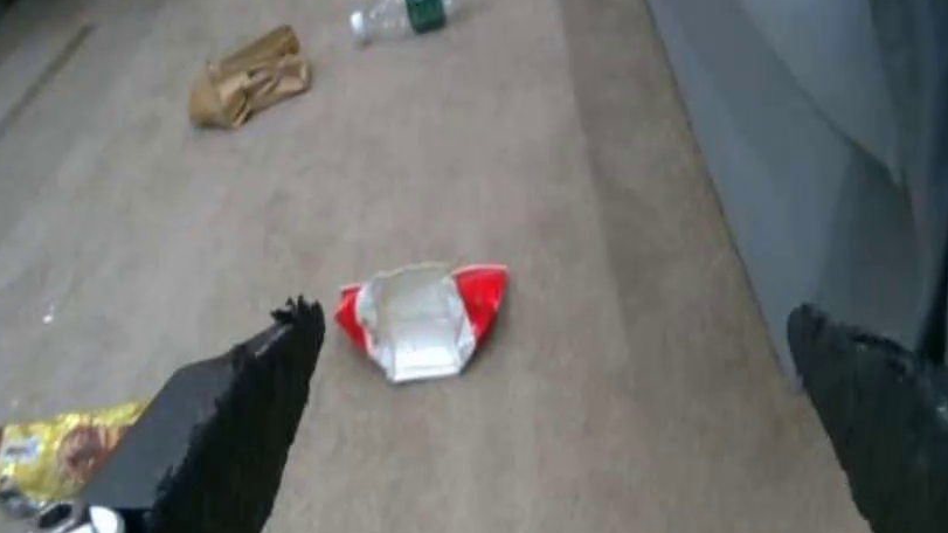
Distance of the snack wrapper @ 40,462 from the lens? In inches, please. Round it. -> Its depth is about 20in.
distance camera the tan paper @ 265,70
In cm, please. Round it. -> Approximately 84cm.
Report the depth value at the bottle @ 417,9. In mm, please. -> Approximately 879mm.
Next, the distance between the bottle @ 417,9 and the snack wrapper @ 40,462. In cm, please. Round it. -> Somewhere around 65cm.
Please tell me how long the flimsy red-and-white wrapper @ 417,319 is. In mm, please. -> My estimate is 135mm.
